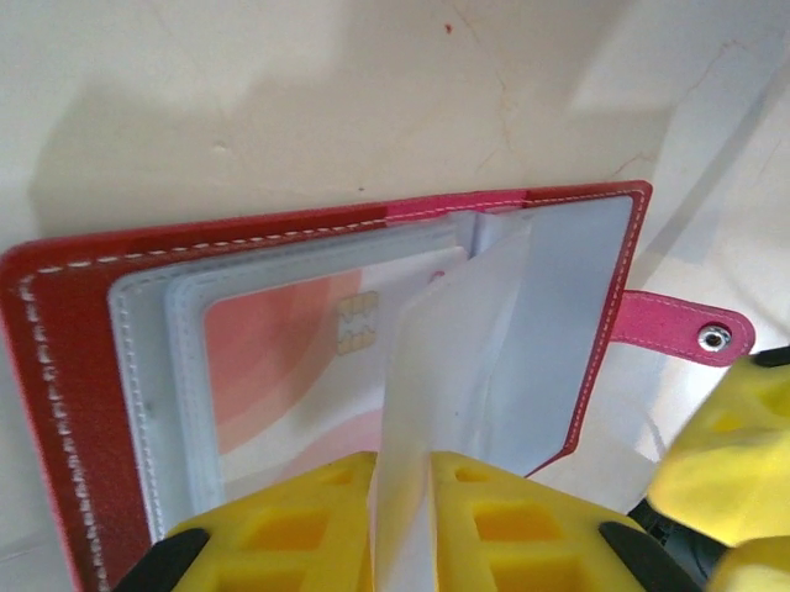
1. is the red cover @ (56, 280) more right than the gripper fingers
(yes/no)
No
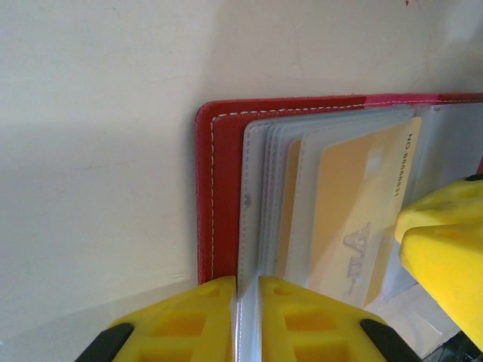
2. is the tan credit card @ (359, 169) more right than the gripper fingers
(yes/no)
Yes
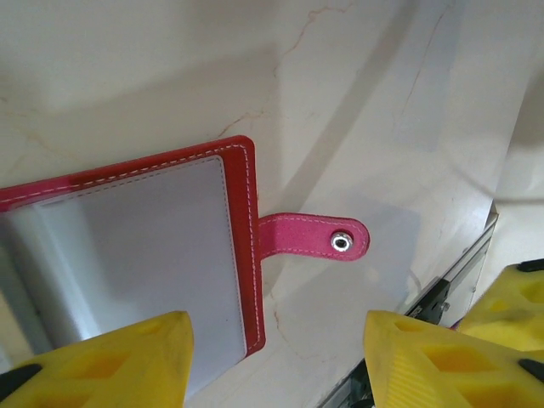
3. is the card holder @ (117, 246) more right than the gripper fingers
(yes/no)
No
